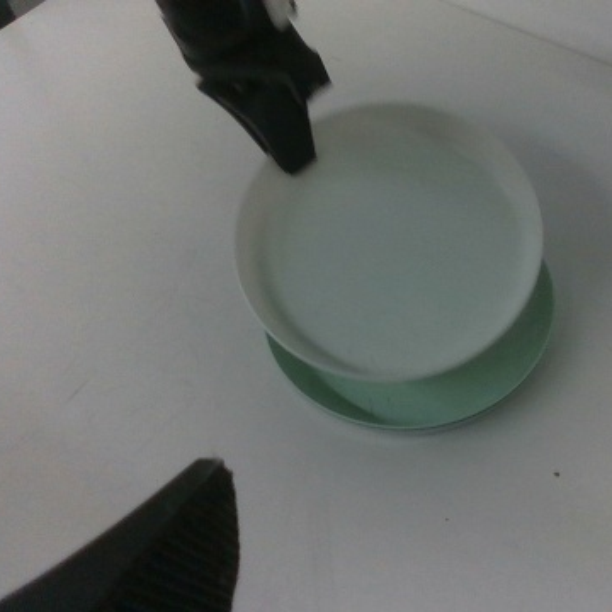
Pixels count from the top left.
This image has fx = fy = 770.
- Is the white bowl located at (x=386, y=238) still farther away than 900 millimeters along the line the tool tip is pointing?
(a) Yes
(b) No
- (b)
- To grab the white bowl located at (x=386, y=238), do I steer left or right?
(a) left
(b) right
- (a)
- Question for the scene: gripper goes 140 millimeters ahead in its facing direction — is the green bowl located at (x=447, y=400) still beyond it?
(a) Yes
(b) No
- (a)
